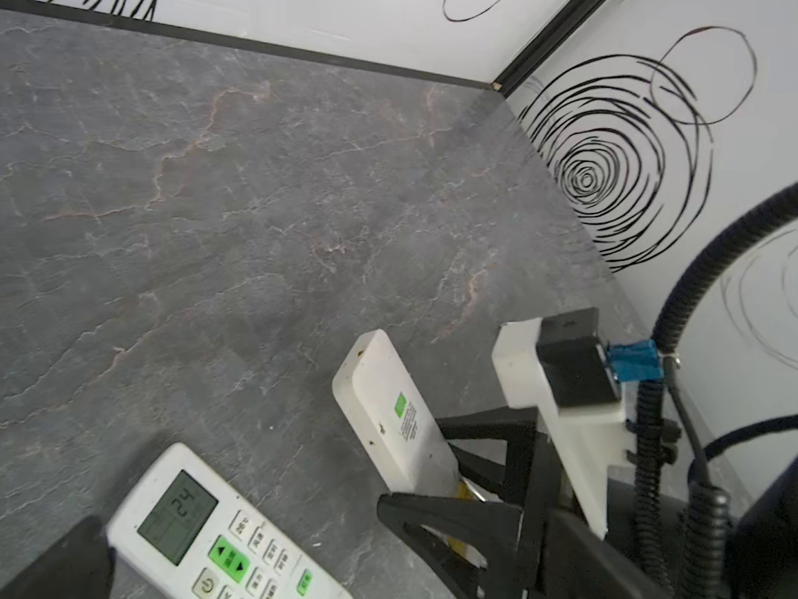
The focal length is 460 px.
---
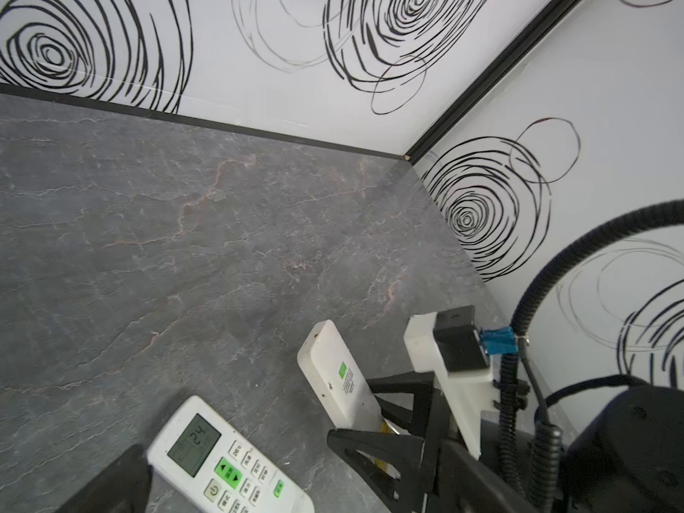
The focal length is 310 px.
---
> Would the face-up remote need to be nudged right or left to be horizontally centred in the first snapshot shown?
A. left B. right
B. right
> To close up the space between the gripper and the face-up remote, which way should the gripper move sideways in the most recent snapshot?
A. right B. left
B. left
